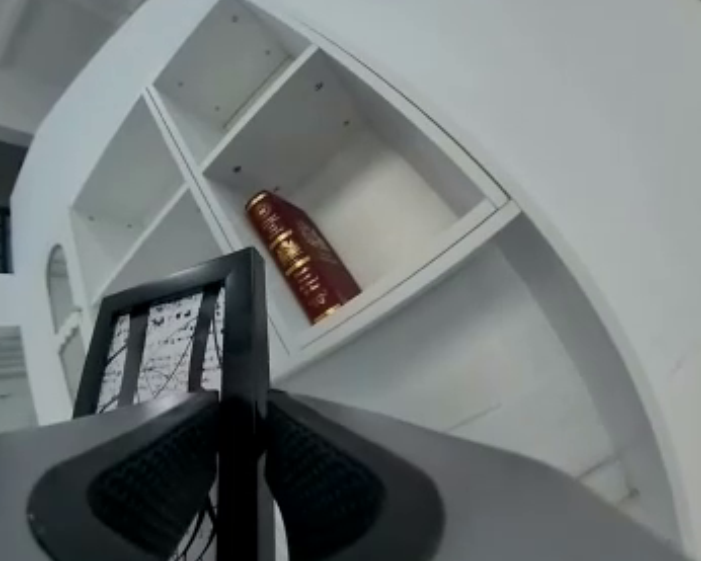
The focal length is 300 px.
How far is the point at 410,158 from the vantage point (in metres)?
0.51

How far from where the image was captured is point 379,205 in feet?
1.89

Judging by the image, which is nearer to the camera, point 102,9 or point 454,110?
point 454,110

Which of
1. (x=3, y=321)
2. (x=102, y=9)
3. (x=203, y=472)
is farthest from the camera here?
(x=102, y=9)

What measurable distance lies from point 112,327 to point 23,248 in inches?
93.37

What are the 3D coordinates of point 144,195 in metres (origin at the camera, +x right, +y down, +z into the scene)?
(-0.572, -0.238, 0.709)

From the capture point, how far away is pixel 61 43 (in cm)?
198.9

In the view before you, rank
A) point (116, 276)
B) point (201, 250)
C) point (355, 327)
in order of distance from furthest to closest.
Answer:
point (201, 250) → point (116, 276) → point (355, 327)

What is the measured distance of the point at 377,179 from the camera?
0.57 meters

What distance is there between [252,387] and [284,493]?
0.137 feet

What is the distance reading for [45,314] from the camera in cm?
59.6

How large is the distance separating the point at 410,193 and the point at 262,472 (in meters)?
0.52

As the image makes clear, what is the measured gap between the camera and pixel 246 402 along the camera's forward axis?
4.47 inches

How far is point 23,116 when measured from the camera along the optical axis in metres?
1.85

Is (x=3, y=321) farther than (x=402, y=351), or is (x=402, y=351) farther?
(x=3, y=321)

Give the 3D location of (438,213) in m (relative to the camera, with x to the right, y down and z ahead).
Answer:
(0.156, -0.112, 0.544)

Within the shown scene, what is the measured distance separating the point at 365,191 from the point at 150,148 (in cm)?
54.0

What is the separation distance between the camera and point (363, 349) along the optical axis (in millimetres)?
602

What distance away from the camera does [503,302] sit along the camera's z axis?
52.6 centimetres

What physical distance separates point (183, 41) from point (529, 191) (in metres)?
0.64

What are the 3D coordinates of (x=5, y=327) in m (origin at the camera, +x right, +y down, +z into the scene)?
(-2.223, 0.419, 1.204)

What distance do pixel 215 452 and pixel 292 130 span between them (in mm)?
477

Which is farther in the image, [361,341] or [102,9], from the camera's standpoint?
[102,9]
